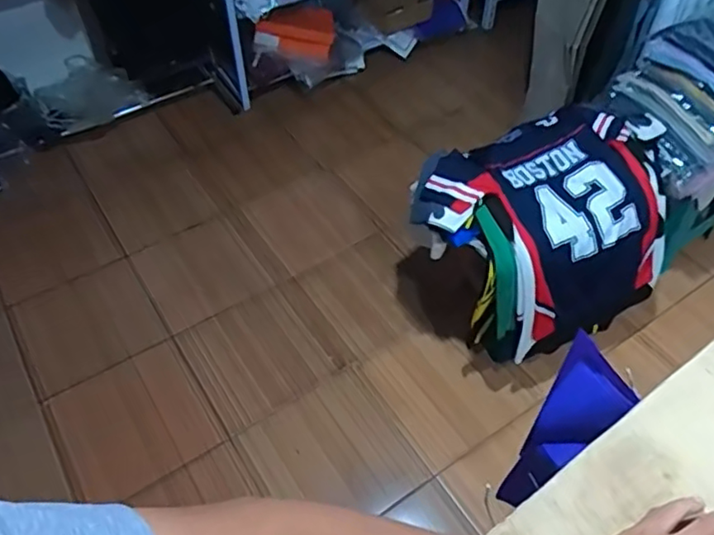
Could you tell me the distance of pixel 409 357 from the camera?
5.613 ft

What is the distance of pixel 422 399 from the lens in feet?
5.430

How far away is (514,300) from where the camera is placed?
4.684ft

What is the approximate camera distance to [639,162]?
1.450 m

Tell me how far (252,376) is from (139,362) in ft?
1.088

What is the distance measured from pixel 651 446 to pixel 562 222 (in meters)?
0.944

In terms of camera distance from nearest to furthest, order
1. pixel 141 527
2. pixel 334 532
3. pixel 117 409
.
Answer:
pixel 141 527, pixel 334 532, pixel 117 409

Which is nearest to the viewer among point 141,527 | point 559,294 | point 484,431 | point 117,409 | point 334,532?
point 141,527

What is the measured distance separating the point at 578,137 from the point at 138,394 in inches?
55.77

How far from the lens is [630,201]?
1450mm

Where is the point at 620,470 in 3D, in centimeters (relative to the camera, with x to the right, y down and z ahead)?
(22.9, 17.6, 51.7)

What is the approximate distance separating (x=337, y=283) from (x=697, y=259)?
1.159m

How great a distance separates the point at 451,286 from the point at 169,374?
86.4 centimetres

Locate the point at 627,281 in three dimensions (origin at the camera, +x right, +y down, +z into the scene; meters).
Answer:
(0.700, 0.037, 1.539)

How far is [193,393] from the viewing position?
69.30 inches

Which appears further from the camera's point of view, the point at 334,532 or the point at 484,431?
the point at 484,431

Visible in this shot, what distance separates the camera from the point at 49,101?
2.056 m

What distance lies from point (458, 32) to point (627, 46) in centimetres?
101.8

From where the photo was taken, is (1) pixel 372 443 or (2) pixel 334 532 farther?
(1) pixel 372 443

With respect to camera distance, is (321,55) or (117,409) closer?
(117,409)

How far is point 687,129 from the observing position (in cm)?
150.3

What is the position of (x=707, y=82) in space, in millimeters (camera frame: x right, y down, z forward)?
(875, -463, 1485)

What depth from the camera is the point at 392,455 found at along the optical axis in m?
1.583
